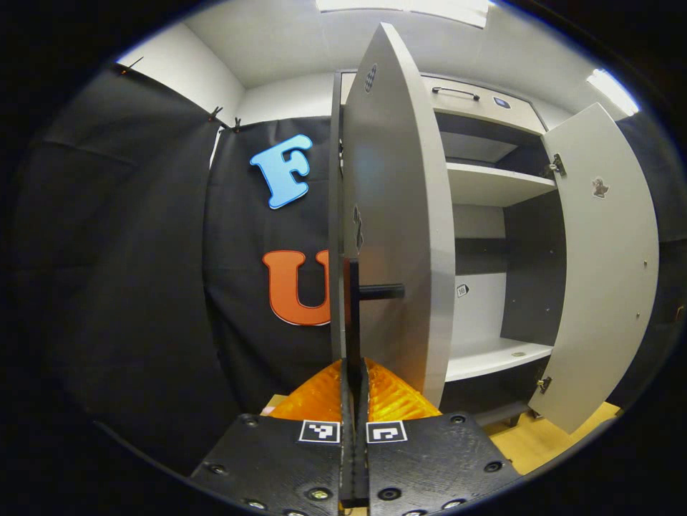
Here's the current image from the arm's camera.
[request] Depth comparison between the spot at pixel (410, 177) and the grey shoe cabinet @ (490, 186): which is farther?
[reply] The grey shoe cabinet @ (490, 186) lies farther out.
[request] what depth is the spot at pixel (270, 271) at
[reply] Estimated at 812mm.
[request] I'd like to know which is nearer the camera: the spot at pixel (383, 117) or the spot at pixel (524, 226).
[reply] Should be the spot at pixel (383, 117).
[request] depth of the spot at pixel (240, 175)
[reply] About 831mm from the camera.
[request] Distance, the spot at pixel (524, 226) to the grey shoe cabinet @ (490, 186)?
[reply] It's about 197mm.
